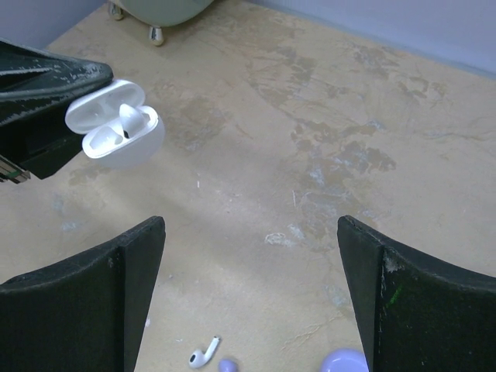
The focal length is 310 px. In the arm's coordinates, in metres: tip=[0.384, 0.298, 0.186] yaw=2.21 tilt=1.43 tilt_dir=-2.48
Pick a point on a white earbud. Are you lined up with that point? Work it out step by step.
White earbud: at (132, 118)
Spot straight below the gripper: (274, 294)
Offset right in the image ≈ -0.066 m
Offset up in the image ≈ 0.062 m
Image right, in the arm's axes = (cos(yaw), sin(yaw)) = (cos(2.21), sin(2.21)) = (-0.597, 0.803)
Image up, in the arm's axes = (-sin(yaw), cos(yaw)) = (-0.803, -0.597)
Move = offset right × image right + offset up × image up = -0.066 × (-0.597, 0.803) + 0.062 × (-0.803, -0.597) = (-0.010, -0.090) m
Goal = tip + move = (0.384, 0.298) + (-0.010, -0.090) = (0.374, 0.208) m
Distance to move = √((-0.010)² + (-0.090)²) = 0.091 m
Lined up (within 0.02 m)? 0.091 ≥ 0.02, so no
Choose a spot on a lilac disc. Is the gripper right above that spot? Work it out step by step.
Lilac disc: at (343, 359)
Spot straight below the gripper: (274, 294)
Offset right in the image ≈ 0.056 m
Offset up in the image ≈ -0.057 m
Image right, in the arm's axes = (cos(yaw), sin(yaw)) = (cos(2.21), sin(2.21)) = (-0.597, 0.803)
Image up, in the arm's axes = (-sin(yaw), cos(yaw)) = (-0.803, -0.597)
Move = offset right × image right + offset up × image up = 0.056 × (-0.597, 0.803) + (-0.057) × (-0.803, -0.597) = (0.012, 0.079) m
Goal = tip + move = (0.384, 0.298) + (0.012, 0.079) = (0.396, 0.377) m
Distance to move = √(0.012² + 0.079²) = 0.080 m
Lined up (within 0.02 m)? 0.080 ≥ 0.02, so no
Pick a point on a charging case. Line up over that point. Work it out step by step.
Charging case: at (91, 115)
Spot straight below the gripper: (274, 294)
Offset right in the image ≈ -0.093 m
Offset up in the image ≈ 0.066 m
Image right, in the arm's axes = (cos(yaw), sin(yaw)) = (cos(2.21), sin(2.21)) = (-0.597, 0.803)
Image up, in the arm's axes = (-sin(yaw), cos(yaw)) = (-0.803, -0.597)
Move = offset right × image right + offset up × image up = -0.093 × (-0.597, 0.803) + 0.066 × (-0.803, -0.597) = (0.003, -0.114) m
Goal = tip + move = (0.384, 0.298) + (0.003, -0.114) = (0.387, 0.184) m
Distance to move = √(0.003² + (-0.114)²) = 0.114 m
Lined up before the move (within 0.02 m)? 0.114 ≥ 0.02, so no
